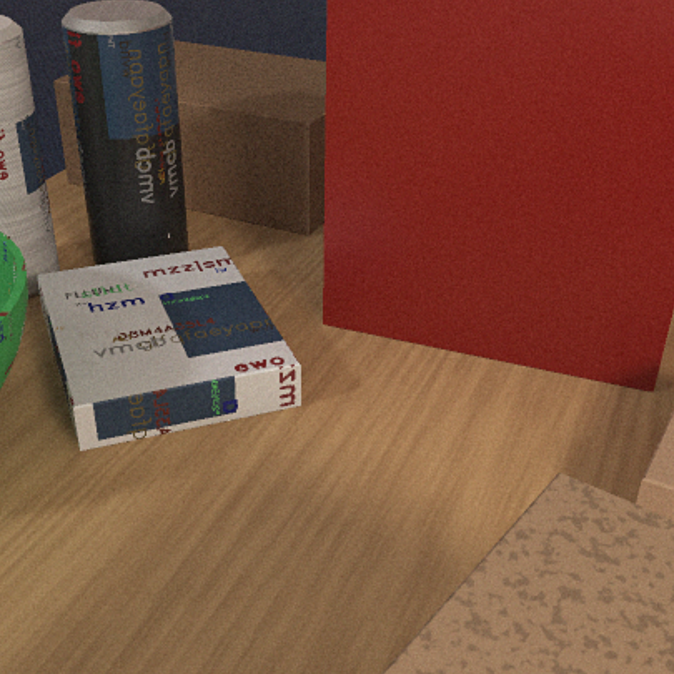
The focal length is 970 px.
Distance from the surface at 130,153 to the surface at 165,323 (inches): 3.9 inches
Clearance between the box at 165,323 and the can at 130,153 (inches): 0.6 inches
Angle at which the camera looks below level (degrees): 31°
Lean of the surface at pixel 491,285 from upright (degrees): 0°
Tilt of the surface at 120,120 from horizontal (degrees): 90°
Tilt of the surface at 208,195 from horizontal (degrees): 90°
